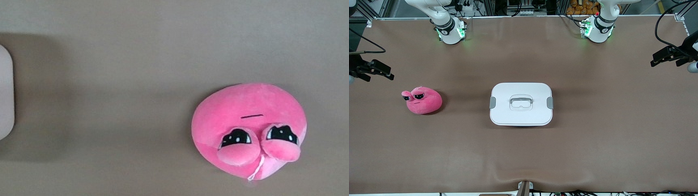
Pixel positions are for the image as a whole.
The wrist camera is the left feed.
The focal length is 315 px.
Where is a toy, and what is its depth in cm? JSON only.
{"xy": [249, 129], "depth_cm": 45.1}
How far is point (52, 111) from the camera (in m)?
0.626
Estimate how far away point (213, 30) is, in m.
0.588
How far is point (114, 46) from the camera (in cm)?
60.3
